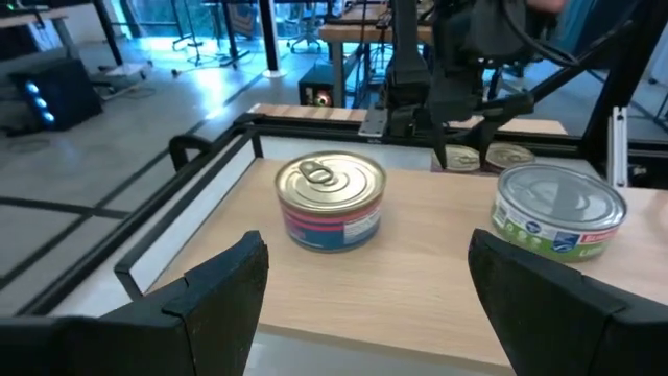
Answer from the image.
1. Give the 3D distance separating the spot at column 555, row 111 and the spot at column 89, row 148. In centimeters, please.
393
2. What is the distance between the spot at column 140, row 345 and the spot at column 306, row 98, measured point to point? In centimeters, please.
250
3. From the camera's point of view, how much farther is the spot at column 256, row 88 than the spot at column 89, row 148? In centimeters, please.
102
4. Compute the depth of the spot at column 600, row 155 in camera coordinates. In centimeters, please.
62
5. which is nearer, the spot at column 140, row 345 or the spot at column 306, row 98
spot at column 140, row 345
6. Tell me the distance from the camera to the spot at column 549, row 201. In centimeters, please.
25
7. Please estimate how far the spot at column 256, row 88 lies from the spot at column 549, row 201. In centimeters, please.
382
